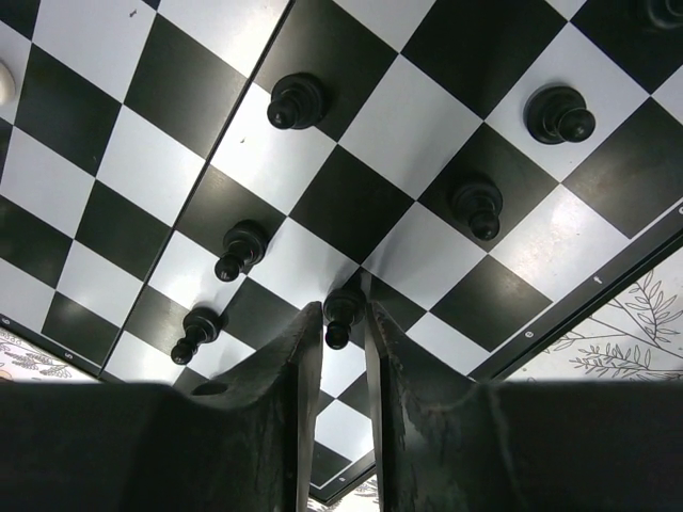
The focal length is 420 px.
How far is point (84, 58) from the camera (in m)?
0.13
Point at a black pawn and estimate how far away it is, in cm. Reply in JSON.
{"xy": [342, 309], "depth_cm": 15.2}
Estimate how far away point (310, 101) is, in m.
0.12
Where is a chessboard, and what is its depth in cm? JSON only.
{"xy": [352, 203], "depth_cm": 14.1}
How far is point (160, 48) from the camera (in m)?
0.13
